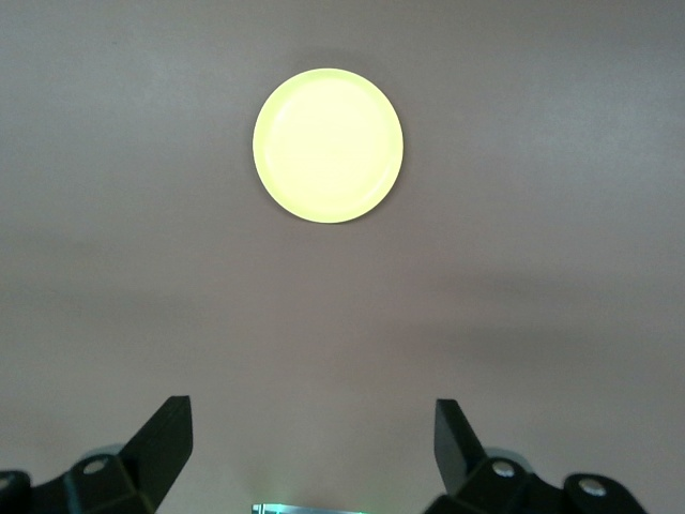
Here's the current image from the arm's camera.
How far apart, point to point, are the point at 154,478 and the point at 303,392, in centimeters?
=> 50.1 cm
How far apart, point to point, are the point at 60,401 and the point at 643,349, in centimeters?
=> 85.4 cm
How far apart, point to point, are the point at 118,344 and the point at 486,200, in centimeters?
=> 55.3 cm
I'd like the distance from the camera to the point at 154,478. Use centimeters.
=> 12.1 cm
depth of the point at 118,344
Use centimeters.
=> 59.5 cm
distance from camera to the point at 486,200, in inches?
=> 21.2 in
